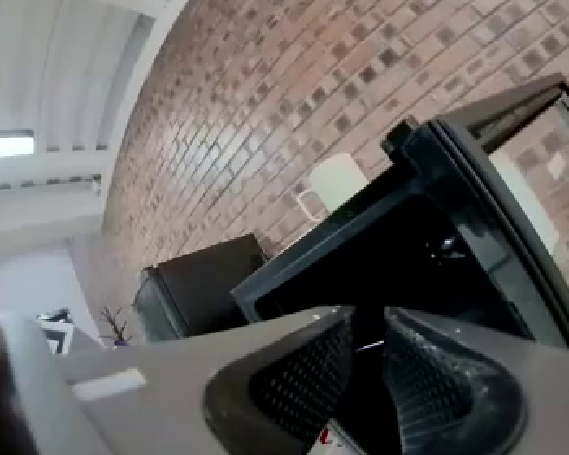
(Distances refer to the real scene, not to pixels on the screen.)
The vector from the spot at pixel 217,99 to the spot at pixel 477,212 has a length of 1.04 meters.
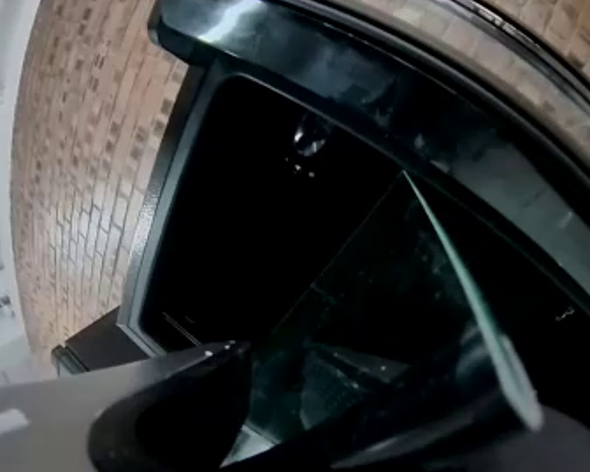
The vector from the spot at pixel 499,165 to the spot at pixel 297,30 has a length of 0.11 meters.
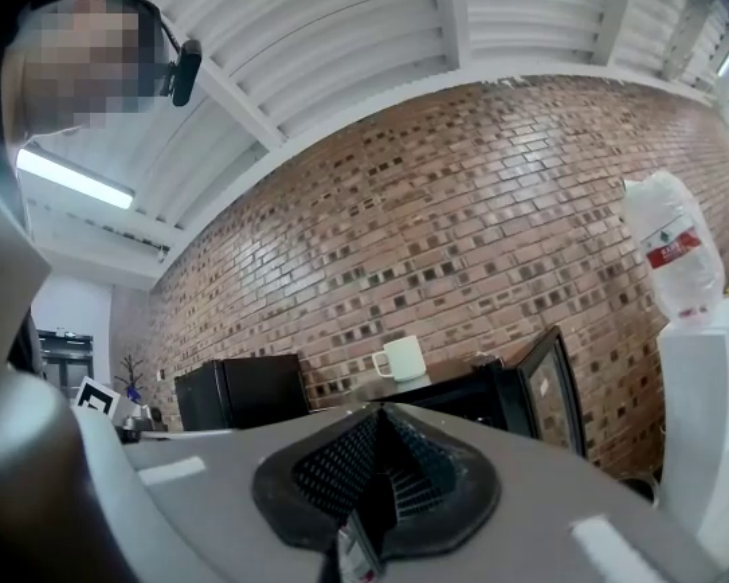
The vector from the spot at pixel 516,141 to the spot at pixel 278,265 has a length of 1.33 meters.
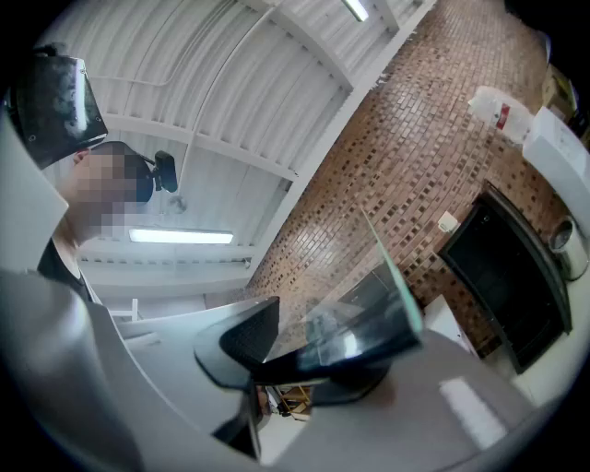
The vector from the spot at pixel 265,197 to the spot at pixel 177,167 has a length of 1.21 meters.
